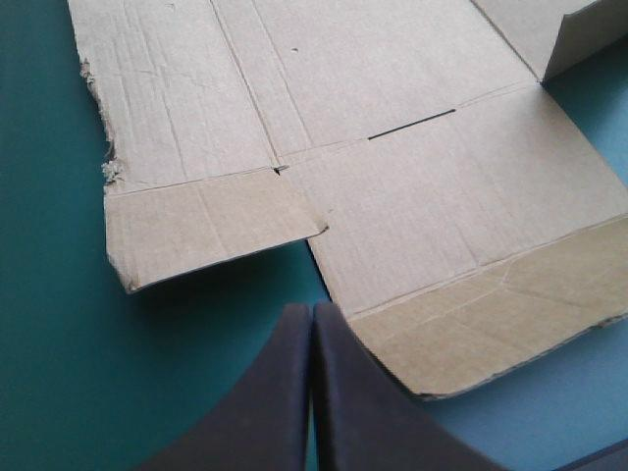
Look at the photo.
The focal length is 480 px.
Q: What's the camera depth reading for the point at column 353, row 193 in cm? Return JSON.
A: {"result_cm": 28.1}
Q: Figure out whether the point at column 392, row 331 or the point at column 141, row 111 is nearer the camera. Return JSON.
A: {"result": "point at column 392, row 331"}
Q: For this image, determine the depth of the point at column 129, row 271. Measure in cm. Return JSON.
A: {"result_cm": 20.4}
Q: What is the distance between the camera and the point at column 325, row 184 in cm? Return JSON.
A: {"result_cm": 28.5}
Q: Using depth, how far is the point at column 141, row 111 from the point at column 352, row 262 in cm? Return JSON.
A: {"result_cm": 16.7}
